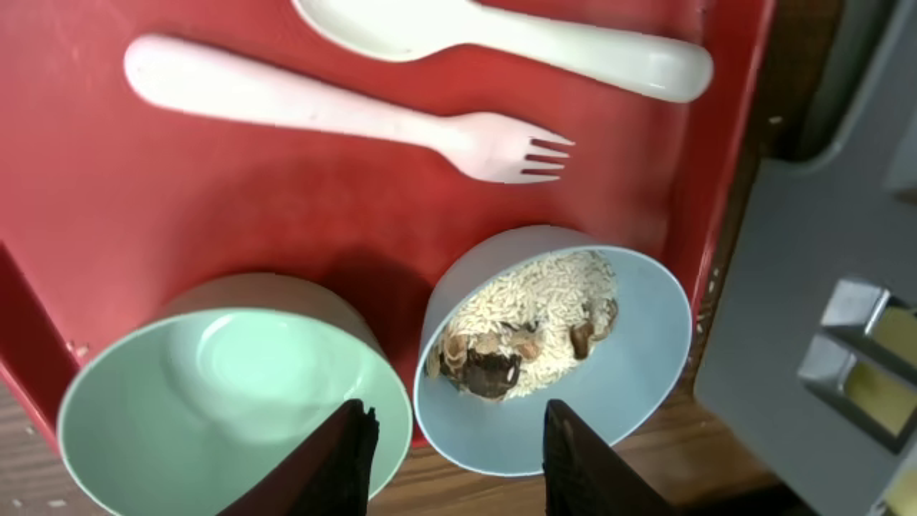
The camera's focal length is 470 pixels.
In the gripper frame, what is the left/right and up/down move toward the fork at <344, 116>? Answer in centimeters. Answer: Left 4.0 centimeters, up 4.5 centimeters
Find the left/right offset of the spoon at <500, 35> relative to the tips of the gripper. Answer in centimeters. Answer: Right 1.5 centimeters
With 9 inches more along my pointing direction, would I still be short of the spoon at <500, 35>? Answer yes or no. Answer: No
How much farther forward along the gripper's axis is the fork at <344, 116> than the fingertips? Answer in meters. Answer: ~0.100 meters
